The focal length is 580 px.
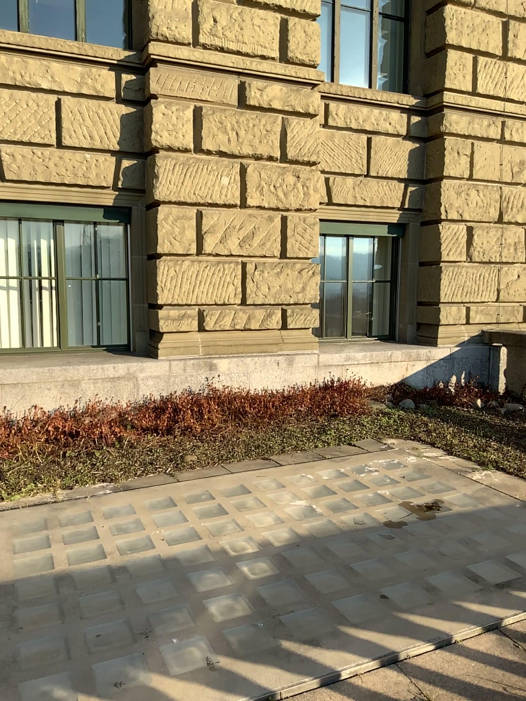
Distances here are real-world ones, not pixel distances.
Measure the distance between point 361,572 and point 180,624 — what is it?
88 cm

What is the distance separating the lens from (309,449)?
4.73 metres

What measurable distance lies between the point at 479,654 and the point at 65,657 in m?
1.52

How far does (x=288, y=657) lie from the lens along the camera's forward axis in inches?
83.1

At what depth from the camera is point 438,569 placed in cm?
273

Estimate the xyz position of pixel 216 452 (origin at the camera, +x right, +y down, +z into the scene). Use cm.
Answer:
(-37, 88, 468)

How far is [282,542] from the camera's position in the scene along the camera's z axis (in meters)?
3.01

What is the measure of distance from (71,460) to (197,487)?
1104mm

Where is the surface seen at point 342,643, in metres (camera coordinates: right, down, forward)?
(0.30, 1.13, 2.18)

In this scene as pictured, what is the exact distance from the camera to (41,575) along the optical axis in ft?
9.00

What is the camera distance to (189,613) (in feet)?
7.85

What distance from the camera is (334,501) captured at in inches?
140

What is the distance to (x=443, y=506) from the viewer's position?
11.4 feet

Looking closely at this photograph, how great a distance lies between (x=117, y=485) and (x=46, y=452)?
83 cm

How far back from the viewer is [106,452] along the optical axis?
180 inches

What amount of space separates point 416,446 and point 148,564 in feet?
8.74

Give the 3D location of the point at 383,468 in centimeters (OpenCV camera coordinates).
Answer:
(88, 90, 418)
